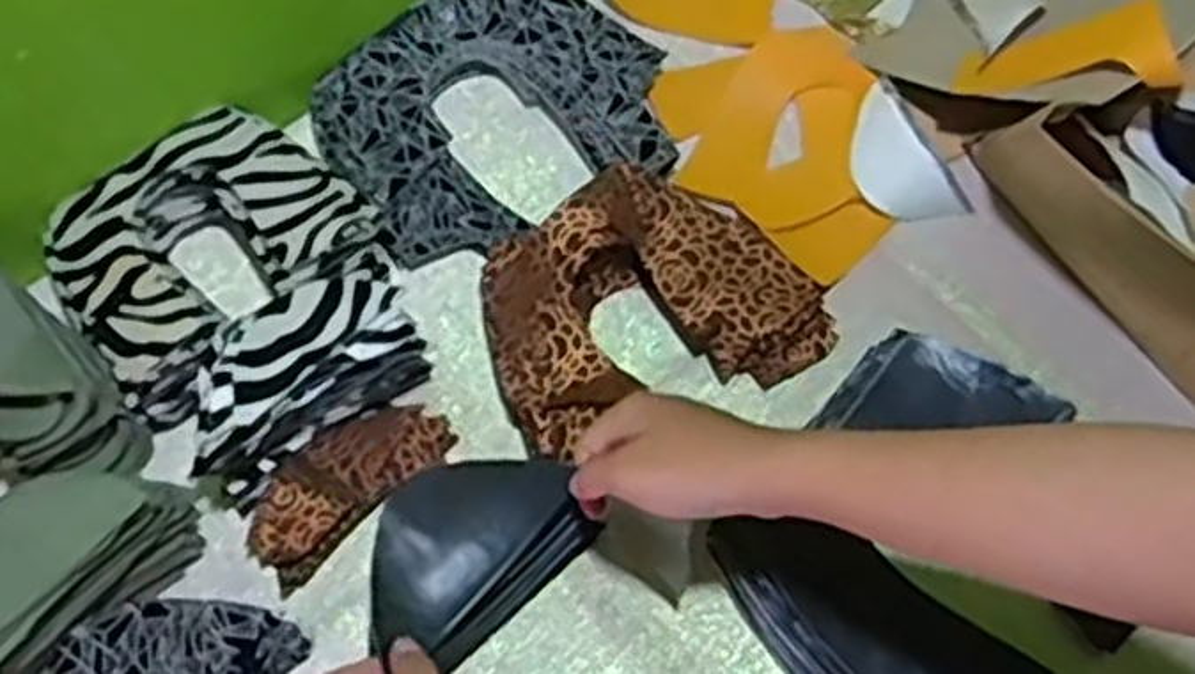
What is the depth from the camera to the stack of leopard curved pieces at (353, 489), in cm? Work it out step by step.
Opposite edges: (253, 556), (423, 405)
Real size parallel to the image plane ≈ 12.0 cm
Size in pixels = √((423 - 253)² + (556 - 405)²) = 227 px
Focal length ≈ 1260 px
Distance from the camera = focal length × real size / size in pixels = 1260 × 12.0 / 227 = 66.6 cm
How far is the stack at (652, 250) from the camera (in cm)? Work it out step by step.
Opposite edges: (501, 400), (820, 285)
Real size parallel to the image plane ≈ 18.5 cm
Size in pixels = √((820 - 501)² + (400 - 285)²) = 339 px
Distance from the camera = focal length × real size / size in pixels = 1260 × 18.5 / 339 = 68.8 cm
